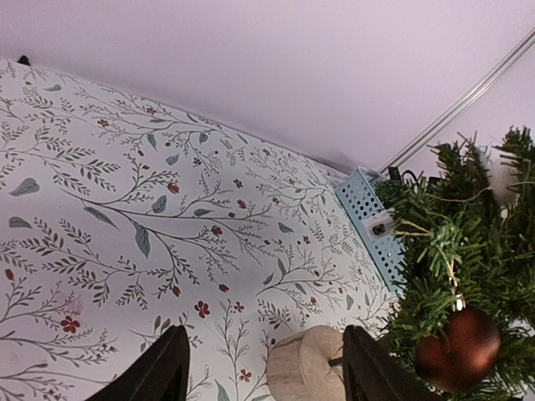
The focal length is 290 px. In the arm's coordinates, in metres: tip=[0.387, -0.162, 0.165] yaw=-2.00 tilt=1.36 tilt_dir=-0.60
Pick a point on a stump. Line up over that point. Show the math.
Stump: at (302, 375)
Where the gripper would land: (139, 383)
Error right in the image: about 0.130 m
Error up in the image: about 0.025 m
Image right, in the arm's axes = (cos(yaw), sin(yaw)) = (cos(-2.00), sin(-2.00)) = (-0.416, -0.909)
Image up, in the arm's axes = (-sin(yaw), cos(yaw)) = (0.909, -0.416)
Move = error right * image right + error up * image up = 0.130 * (-0.416, -0.909) + 0.025 * (0.909, -0.416) = (-0.031, -0.129) m
Goal = tip + move = (0.387, -0.162) + (-0.031, -0.129) = (0.356, -0.291) m
Distance to move = sqrt((-0.031)^2 + (-0.129)^2) = 0.133 m
Lined up to begin with (within 0.02 m)? 0.133 >= 0.02, so no
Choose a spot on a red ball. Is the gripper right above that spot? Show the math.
Red ball: at (454, 362)
Where the gripper would land: (139, 383)
Error right in the image: about 0.092 m
Error up in the image: about -0.013 m (measured in the arm's xy plane; from this camera angle, the point appears above the landing spot)
Image right, in the arm's axes = (cos(yaw), sin(yaw)) = (cos(-2.00), sin(-2.00)) = (-0.416, -0.909)
Image up, in the arm's axes = (-sin(yaw), cos(yaw)) = (0.909, -0.416)
Move = error right * image right + error up * image up = 0.092 * (-0.416, -0.909) + (-0.013) * (0.909, -0.416) = (-0.050, -0.078) m
Goal = tip + move = (0.387, -0.162) + (-0.050, -0.078) = (0.337, -0.240) m
Distance to move = sqrt((-0.050)^2 + (-0.078)^2) = 0.093 m
Lined up (within 0.02 m)? 0.093 >= 0.02, so no
